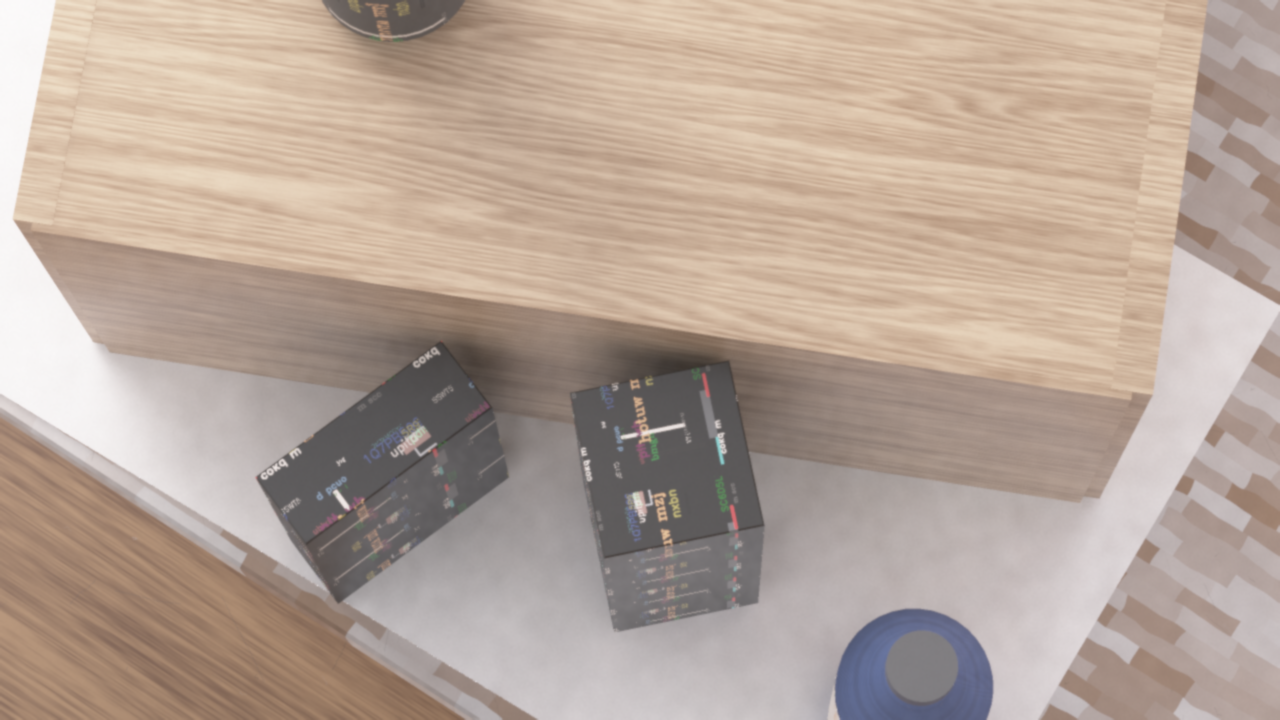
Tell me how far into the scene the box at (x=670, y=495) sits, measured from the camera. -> around 177cm
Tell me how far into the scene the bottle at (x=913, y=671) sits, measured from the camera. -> around 176cm
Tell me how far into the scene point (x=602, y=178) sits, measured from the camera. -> around 177cm
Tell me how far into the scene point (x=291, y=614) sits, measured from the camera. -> around 271cm
